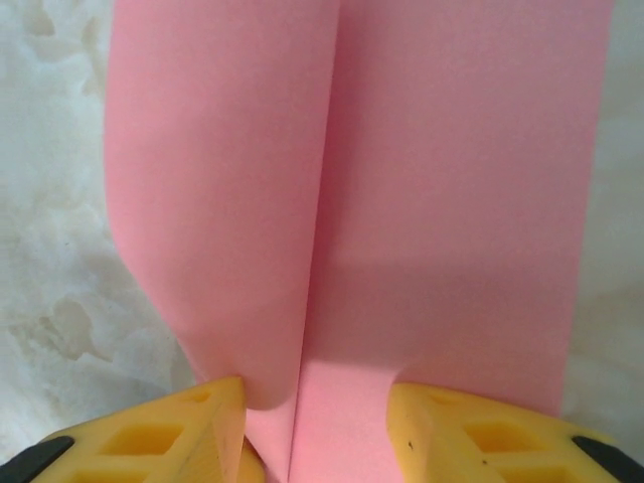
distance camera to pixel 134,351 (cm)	14
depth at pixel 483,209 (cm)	7
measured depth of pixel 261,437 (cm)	11
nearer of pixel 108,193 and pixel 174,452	pixel 174,452
